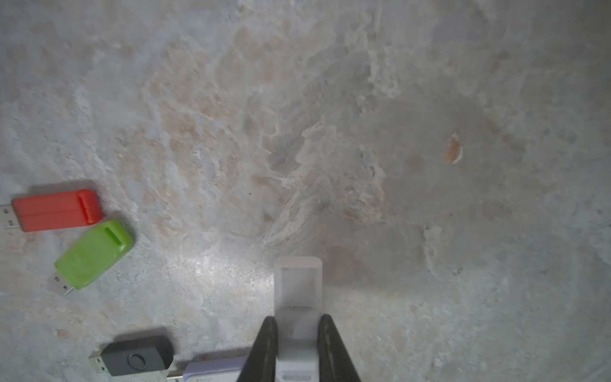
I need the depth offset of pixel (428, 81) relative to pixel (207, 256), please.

-1.0 inches

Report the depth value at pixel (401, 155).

3.9 inches

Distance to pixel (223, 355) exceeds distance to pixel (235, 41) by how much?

1.6 inches

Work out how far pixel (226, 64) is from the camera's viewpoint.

3.7 inches

